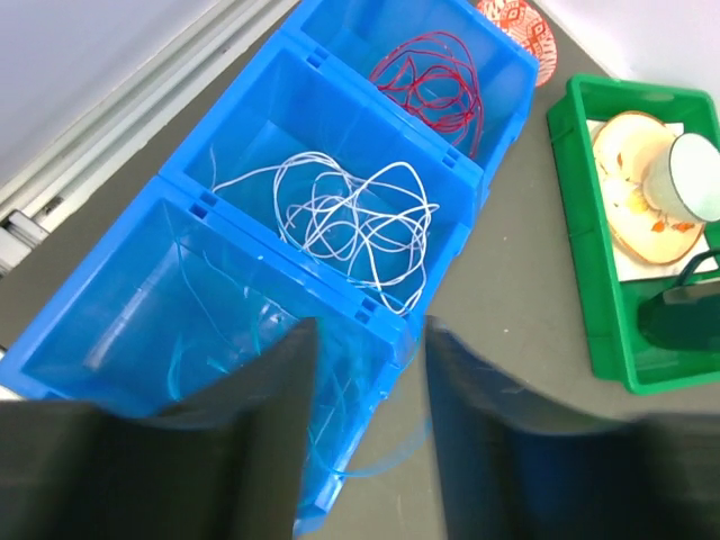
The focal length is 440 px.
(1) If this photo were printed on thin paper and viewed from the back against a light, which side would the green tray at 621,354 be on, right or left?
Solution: Left.
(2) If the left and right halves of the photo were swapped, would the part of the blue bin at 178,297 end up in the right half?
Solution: Yes.
